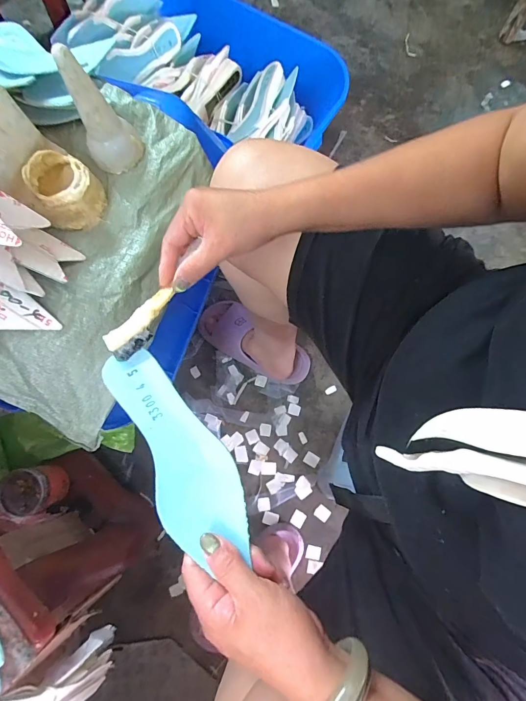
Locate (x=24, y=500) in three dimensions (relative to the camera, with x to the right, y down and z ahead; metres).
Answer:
(-0.424, 0.266, 0.647)

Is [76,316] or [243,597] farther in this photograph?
[76,316]

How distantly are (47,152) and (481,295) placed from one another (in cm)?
51.2

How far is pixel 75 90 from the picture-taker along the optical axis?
412 mm

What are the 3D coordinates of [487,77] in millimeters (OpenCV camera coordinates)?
(634, -771, 1028)

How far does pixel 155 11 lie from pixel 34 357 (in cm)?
90.7

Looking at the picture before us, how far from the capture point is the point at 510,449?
16.8cm

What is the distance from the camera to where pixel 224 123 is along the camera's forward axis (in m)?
0.82

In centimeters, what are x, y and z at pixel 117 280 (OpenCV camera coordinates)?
(-18.9, -9.2, 47.5)

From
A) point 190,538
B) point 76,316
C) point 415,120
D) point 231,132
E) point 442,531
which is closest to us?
point 442,531

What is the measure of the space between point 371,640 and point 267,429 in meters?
0.49

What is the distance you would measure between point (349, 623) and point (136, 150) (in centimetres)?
61.6

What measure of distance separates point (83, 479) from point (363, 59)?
1.32 m

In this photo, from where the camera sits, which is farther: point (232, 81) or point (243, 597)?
point (232, 81)

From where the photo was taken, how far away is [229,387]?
841mm

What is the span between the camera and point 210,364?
2.791 ft

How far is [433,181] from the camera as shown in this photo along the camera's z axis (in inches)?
12.36

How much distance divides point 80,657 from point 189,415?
279 millimetres

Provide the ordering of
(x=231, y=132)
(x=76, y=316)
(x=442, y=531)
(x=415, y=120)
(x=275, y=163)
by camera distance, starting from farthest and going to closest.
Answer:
(x=415, y=120) > (x=231, y=132) > (x=76, y=316) > (x=275, y=163) > (x=442, y=531)

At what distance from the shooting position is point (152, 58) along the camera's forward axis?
0.80m

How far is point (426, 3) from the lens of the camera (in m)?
1.08

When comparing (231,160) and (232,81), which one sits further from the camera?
(232,81)

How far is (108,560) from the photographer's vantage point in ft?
1.88
